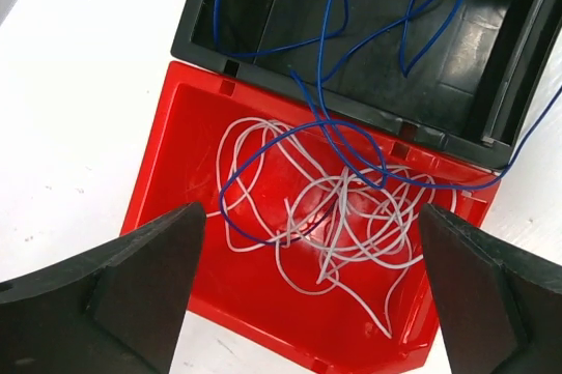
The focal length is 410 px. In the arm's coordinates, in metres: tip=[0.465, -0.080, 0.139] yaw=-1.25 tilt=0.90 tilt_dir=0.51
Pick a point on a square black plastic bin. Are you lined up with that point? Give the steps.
Square black plastic bin: at (460, 106)
Where the gripper would land if lowered vertically: (359, 189)
Error right in the image: about 0.064 m
Error up in the image: about 0.052 m
Image right, in the arm's axes = (cos(yaw), sin(yaw)) = (cos(-1.25), sin(-1.25)) = (0.315, -0.949)
Image up, in the arm's axes = (-sin(yaw), cos(yaw)) = (0.949, 0.315)
Move = error right * image right + error up * image up = 0.064 * (0.315, -0.949) + 0.052 * (0.949, 0.315) = (0.070, -0.044) m
Target = tip + move = (0.465, -0.080) + (0.070, -0.044) = (0.535, -0.124) m
Length of the move = sqrt(0.070^2 + (-0.044)^2) = 0.083 m
Lined up (within 0.02 m)? 0.083 >= 0.02, so no
